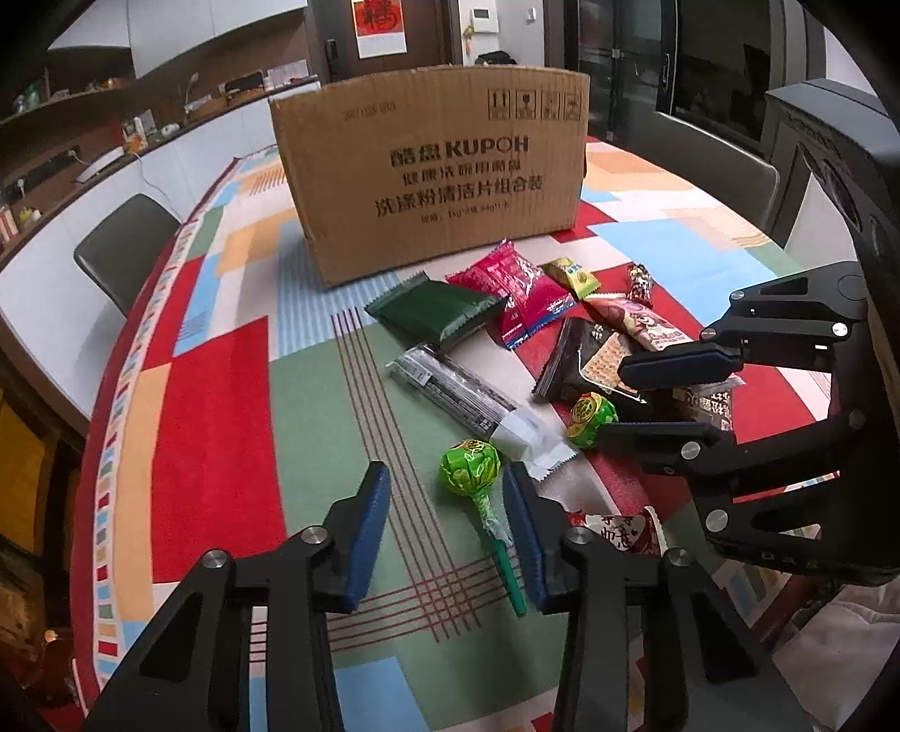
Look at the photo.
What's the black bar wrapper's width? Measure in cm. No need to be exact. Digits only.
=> 2
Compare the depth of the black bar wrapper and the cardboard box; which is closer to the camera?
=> black bar wrapper
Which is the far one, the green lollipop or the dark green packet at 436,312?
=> dark green packet
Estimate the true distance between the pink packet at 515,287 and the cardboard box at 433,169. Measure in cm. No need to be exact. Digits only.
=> 10
